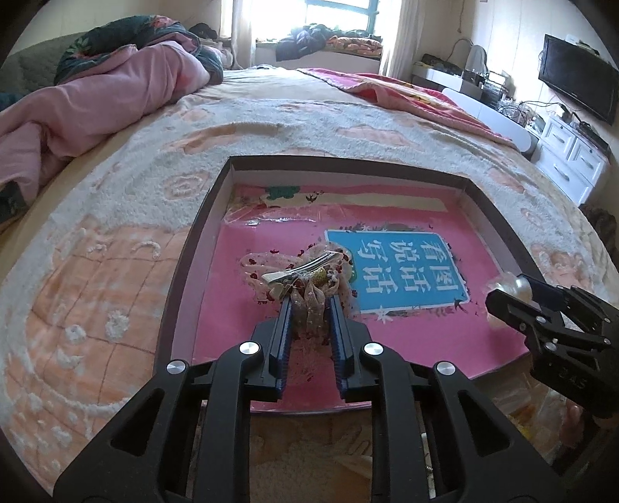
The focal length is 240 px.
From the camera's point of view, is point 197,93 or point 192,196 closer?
point 192,196

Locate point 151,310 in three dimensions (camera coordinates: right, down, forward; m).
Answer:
(-0.115, 0.047, 0.143)

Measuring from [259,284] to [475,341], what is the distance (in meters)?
0.166

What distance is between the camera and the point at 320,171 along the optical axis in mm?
248

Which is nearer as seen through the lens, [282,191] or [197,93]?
[282,191]

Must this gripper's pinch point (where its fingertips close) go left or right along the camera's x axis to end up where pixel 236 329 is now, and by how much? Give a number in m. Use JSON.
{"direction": "left", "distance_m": 0.046}

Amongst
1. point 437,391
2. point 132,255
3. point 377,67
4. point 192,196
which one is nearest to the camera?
point 437,391

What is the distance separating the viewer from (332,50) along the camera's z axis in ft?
6.268

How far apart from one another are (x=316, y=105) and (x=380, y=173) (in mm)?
375

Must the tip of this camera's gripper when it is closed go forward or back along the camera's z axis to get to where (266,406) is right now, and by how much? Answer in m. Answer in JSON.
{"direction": "back", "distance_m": 0.024}

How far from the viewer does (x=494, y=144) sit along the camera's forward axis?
60.6 centimetres

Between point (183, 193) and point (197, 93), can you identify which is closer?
point (183, 193)

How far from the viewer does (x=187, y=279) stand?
0.134m

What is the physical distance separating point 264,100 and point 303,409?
0.637 meters

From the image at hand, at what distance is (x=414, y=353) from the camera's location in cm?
13.7

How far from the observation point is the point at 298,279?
0.410 ft

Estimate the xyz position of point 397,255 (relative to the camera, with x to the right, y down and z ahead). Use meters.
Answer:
(0.076, 0.008, 0.194)

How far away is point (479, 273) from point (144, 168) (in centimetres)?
44.0

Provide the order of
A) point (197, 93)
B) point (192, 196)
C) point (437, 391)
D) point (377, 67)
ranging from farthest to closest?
point (377, 67)
point (197, 93)
point (192, 196)
point (437, 391)

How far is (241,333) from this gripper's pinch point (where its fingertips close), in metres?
0.047

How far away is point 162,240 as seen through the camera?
19.4cm

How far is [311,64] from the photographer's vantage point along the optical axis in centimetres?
199.0

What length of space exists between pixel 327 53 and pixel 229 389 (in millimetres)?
2826

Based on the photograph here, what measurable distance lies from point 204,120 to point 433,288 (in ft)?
1.630

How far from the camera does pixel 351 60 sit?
200.4cm

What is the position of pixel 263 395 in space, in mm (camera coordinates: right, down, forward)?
(-14, 47, 64)

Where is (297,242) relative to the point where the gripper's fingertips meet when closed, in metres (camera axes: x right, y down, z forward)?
(-0.009, -0.038, 0.067)
